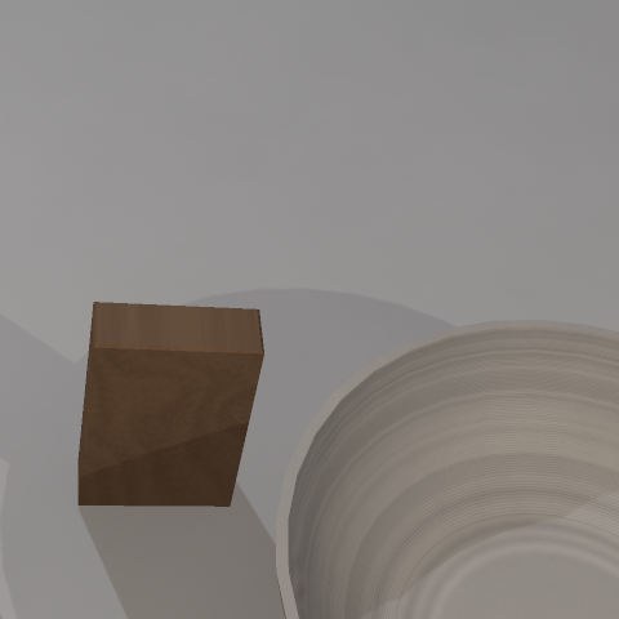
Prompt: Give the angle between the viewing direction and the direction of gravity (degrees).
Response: 45°

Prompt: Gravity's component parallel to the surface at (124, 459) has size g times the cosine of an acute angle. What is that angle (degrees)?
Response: 0°

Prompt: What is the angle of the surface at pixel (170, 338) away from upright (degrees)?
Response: 90°

